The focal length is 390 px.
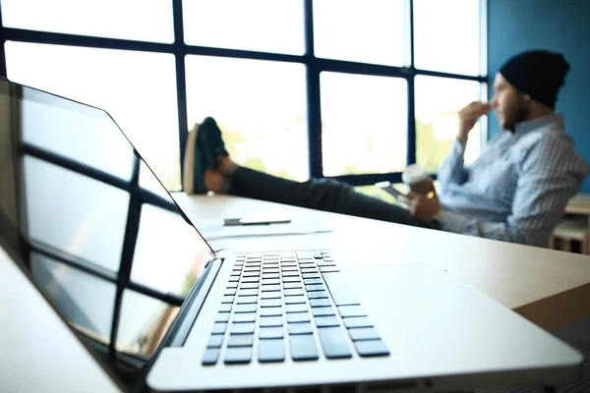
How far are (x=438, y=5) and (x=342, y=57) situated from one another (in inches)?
39.6

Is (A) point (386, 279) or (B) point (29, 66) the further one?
(B) point (29, 66)

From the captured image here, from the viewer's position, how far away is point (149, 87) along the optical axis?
6.36 ft

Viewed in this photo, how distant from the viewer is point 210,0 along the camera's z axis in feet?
6.93

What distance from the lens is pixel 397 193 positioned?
124cm

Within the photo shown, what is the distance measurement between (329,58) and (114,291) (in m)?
2.39

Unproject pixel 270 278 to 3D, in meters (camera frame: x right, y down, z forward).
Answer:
(-0.02, 0.08, 0.36)

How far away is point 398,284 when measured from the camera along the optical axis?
33cm

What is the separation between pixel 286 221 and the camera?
30.2 inches

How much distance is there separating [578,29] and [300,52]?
6.09 feet

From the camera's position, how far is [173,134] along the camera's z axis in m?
2.03

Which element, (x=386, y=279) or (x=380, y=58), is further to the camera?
(x=380, y=58)

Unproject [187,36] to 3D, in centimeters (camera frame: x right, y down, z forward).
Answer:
(-56, -83, 201)

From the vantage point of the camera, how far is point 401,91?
9.05ft

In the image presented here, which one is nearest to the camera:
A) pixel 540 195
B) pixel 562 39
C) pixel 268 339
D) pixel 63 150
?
pixel 268 339

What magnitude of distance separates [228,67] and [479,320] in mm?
2149

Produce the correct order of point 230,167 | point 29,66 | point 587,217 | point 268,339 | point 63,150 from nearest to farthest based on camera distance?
point 268,339
point 63,150
point 230,167
point 29,66
point 587,217

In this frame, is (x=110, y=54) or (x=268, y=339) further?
(x=110, y=54)

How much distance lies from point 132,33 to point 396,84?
174cm

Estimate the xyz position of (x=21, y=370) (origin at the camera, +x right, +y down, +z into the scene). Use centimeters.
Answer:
(-23, 15, 33)

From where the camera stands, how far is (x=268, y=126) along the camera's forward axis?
229 centimetres

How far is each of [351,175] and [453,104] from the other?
112 cm

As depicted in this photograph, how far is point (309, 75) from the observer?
7.76ft
